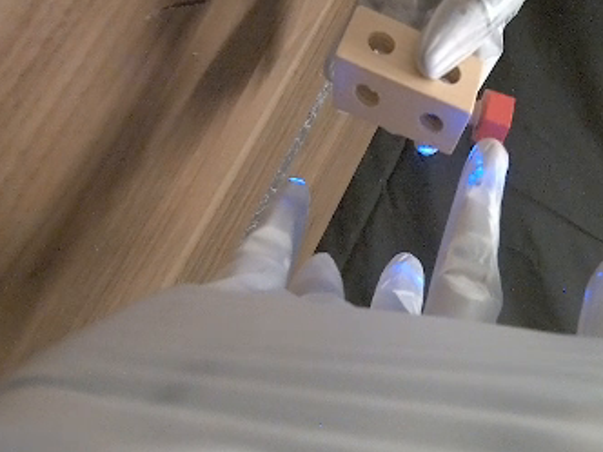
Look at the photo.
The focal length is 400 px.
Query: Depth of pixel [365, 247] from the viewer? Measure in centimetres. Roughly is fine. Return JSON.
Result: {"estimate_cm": 64}
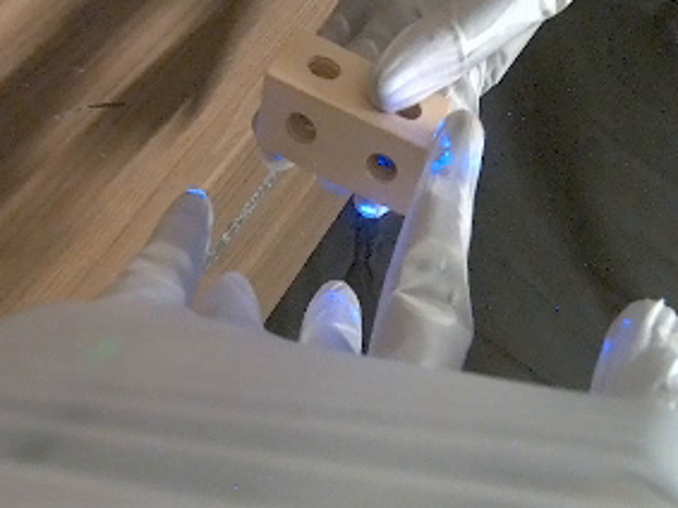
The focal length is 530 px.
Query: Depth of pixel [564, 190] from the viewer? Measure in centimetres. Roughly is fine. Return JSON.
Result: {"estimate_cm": 80}
